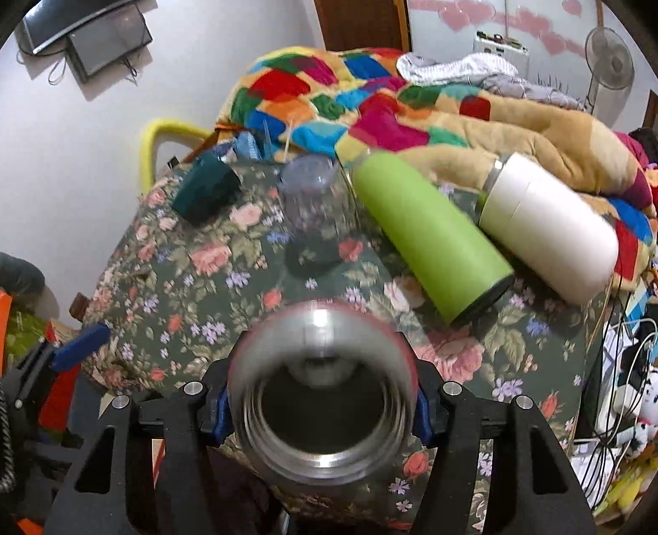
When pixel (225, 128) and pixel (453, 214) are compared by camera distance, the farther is pixel (225, 128).
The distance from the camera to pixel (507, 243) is 19.2 cm.
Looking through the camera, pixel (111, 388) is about 33.7 cm away.
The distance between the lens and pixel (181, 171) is 59.3 cm.
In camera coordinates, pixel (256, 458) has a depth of 7.0 cm.
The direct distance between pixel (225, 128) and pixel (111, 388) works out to 81.4 cm.
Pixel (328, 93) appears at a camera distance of 65.0 cm.
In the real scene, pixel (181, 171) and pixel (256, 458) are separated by 72.2 cm, point to point.
